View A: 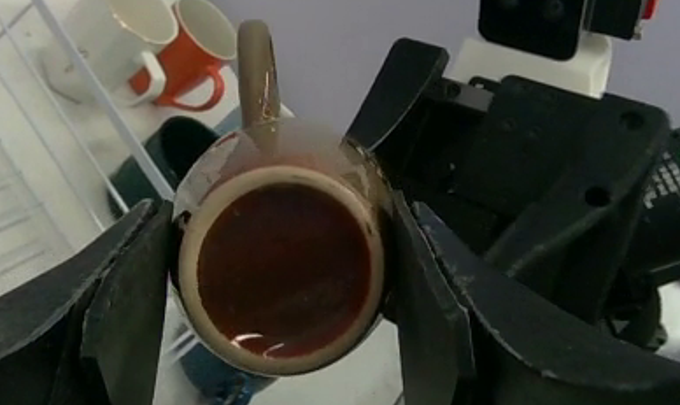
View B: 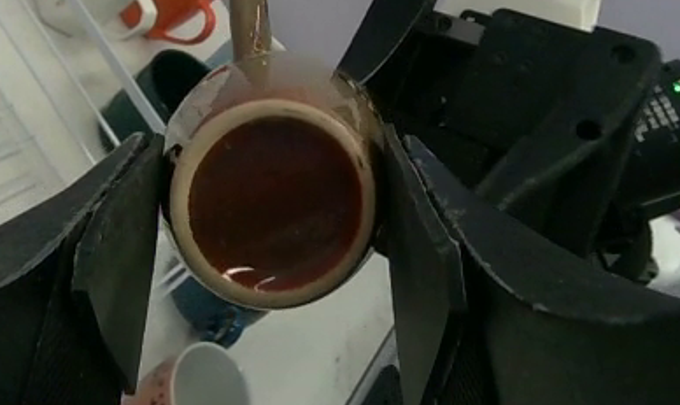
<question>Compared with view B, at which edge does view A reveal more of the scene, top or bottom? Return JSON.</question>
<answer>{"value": "top"}</answer>
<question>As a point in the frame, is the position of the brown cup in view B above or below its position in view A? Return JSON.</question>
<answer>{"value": "above"}</answer>
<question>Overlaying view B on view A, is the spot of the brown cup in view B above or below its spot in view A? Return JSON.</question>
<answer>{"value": "above"}</answer>
